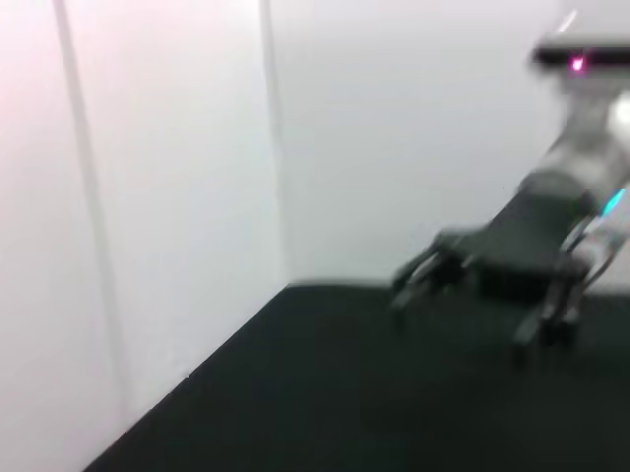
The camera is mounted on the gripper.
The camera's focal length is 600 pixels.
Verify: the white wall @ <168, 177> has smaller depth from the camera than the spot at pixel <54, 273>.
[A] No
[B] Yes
A
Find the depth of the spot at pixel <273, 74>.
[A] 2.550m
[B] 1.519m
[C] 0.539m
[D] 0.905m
D
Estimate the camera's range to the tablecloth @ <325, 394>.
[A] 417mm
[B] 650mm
B
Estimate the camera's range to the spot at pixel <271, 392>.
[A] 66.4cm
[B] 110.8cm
A
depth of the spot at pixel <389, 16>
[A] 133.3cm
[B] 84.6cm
B
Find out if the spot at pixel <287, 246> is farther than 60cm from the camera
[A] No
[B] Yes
B
